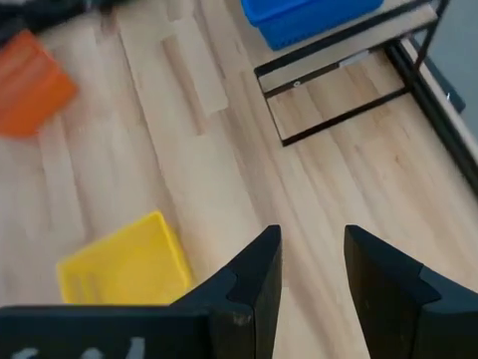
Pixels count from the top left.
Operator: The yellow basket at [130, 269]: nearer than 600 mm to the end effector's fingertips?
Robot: Yes
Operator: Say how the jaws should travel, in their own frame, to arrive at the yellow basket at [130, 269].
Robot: Left by 231 mm, then down by 223 mm, then forward by 288 mm
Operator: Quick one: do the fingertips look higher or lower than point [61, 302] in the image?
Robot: Higher
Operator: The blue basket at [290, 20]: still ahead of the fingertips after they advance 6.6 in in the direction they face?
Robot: Yes
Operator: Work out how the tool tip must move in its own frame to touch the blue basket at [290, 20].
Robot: Left by 7 mm, then up by 91 mm, then forward by 242 mm
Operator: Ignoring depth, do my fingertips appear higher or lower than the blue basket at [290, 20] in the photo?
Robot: Lower
